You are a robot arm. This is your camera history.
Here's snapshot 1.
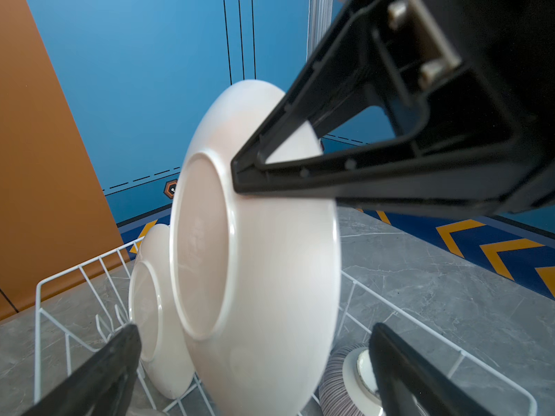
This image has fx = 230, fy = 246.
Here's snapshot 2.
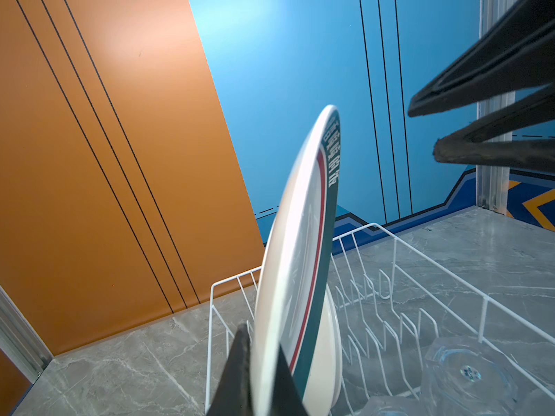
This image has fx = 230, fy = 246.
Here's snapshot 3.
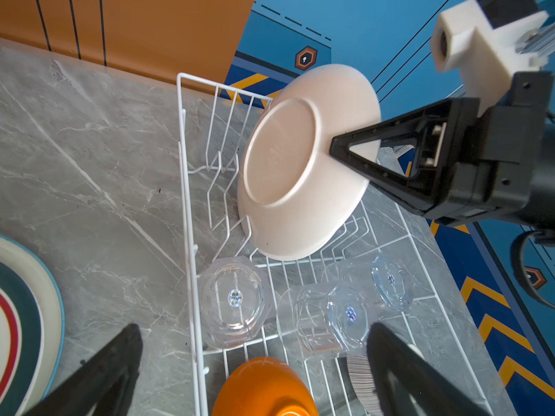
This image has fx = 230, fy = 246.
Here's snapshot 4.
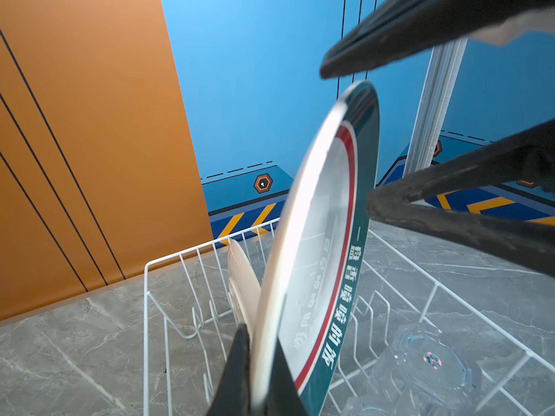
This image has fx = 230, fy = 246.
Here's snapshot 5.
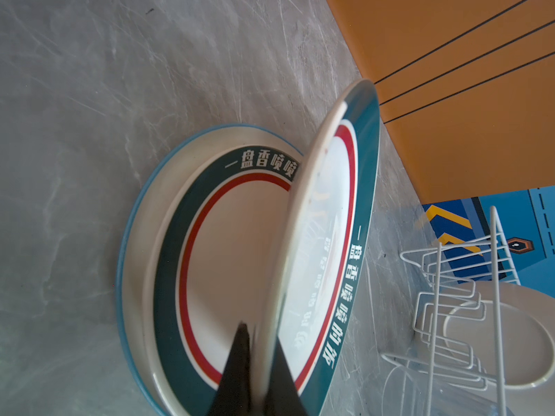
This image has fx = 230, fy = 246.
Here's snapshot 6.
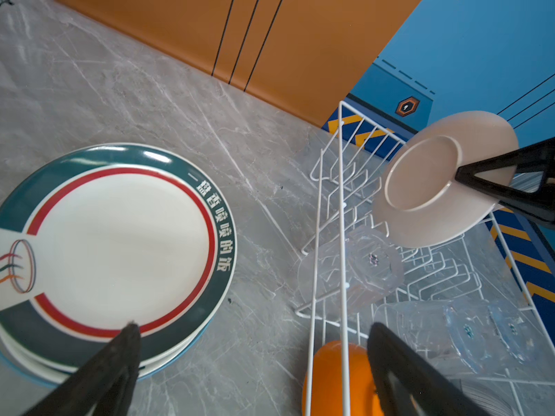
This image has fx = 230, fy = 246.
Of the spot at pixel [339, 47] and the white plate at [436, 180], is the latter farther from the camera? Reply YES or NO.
NO
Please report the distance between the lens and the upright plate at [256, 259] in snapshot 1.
about 9.2 cm
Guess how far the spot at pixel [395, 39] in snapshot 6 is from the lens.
about 43.4 cm
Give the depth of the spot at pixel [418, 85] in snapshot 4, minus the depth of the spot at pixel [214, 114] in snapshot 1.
46.4 cm
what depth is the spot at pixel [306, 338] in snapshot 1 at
about 8.1 cm
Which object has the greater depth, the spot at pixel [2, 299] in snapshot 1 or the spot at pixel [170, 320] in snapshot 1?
the spot at pixel [2, 299] in snapshot 1
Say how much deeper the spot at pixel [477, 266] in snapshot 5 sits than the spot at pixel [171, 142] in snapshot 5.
about 42.9 cm
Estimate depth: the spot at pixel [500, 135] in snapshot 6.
about 26.6 cm
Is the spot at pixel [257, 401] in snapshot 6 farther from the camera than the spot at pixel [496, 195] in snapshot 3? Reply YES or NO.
YES
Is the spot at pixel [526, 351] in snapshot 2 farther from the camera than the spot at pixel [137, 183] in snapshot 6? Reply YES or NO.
YES
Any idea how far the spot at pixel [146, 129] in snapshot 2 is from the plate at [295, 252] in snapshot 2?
about 49.2 cm
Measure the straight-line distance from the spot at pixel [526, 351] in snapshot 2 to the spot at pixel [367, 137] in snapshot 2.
about 41.1 cm
